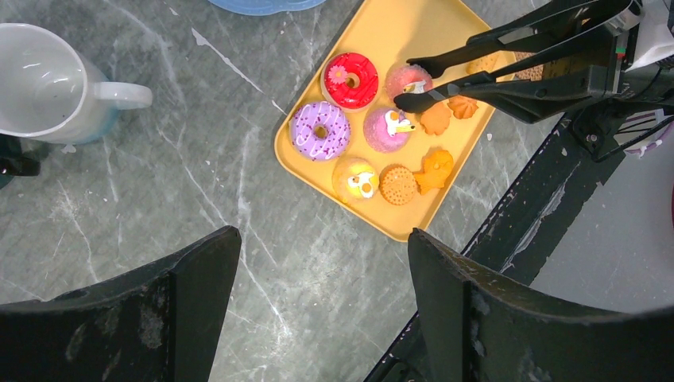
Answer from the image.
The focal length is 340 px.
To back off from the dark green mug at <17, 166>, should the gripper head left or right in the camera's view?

Right.

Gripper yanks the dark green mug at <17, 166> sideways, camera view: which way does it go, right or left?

Right.

